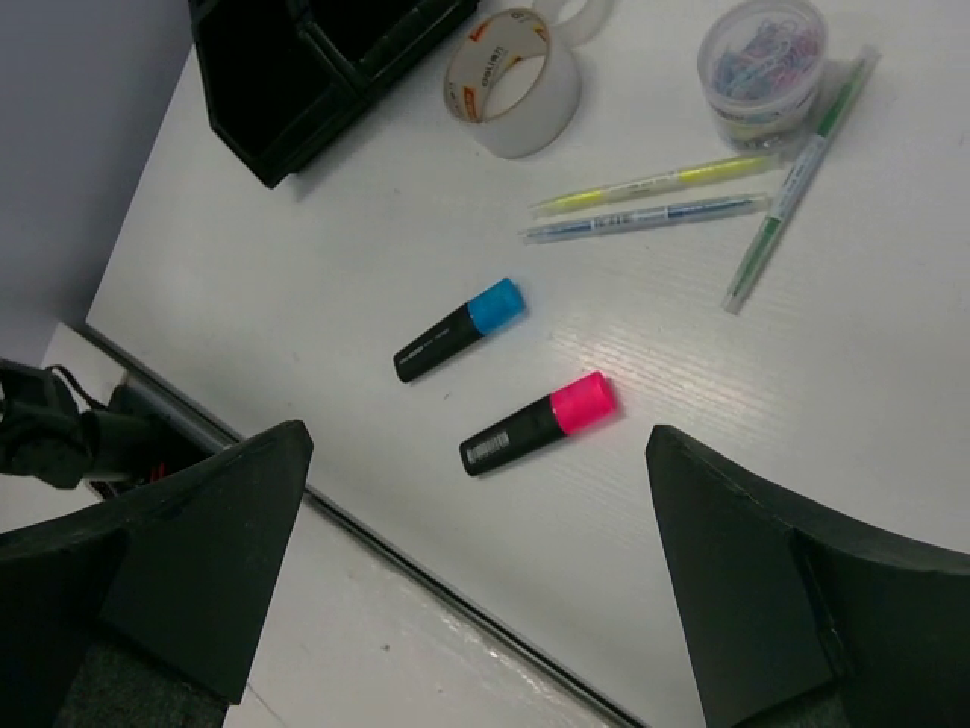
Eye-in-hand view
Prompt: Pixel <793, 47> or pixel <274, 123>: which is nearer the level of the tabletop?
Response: pixel <274, 123>

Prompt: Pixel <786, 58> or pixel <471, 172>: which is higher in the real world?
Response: pixel <786, 58>

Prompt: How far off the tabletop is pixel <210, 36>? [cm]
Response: 7.1

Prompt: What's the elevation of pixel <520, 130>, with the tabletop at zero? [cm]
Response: 2.5

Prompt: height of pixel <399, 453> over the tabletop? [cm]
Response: 0.0

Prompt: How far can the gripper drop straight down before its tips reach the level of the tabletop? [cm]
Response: 20.0

